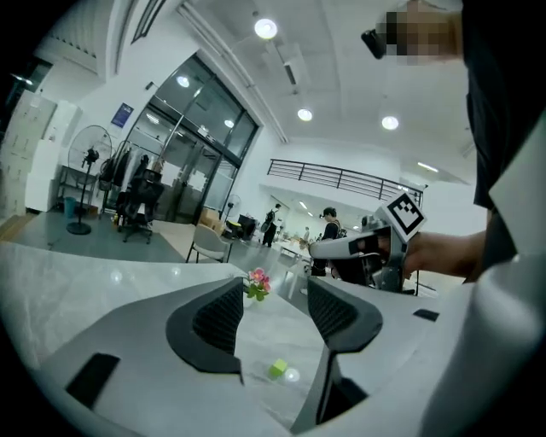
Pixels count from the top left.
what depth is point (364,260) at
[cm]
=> Around 17.4 centimeters.
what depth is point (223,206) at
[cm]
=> Around 460.7 centimeters.
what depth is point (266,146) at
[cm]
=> Around 525.9 centimeters.
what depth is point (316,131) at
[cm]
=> Around 498.1 centimeters.
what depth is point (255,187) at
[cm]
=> Around 544.5 centimeters.
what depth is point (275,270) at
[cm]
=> Around 283.2 centimeters.
